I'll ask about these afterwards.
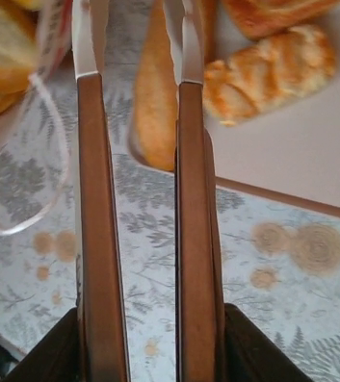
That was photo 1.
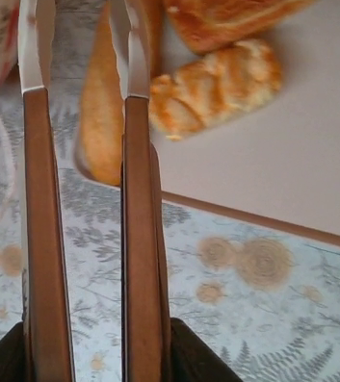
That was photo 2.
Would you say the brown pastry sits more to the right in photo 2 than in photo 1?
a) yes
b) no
b) no

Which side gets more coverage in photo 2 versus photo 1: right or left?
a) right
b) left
a) right

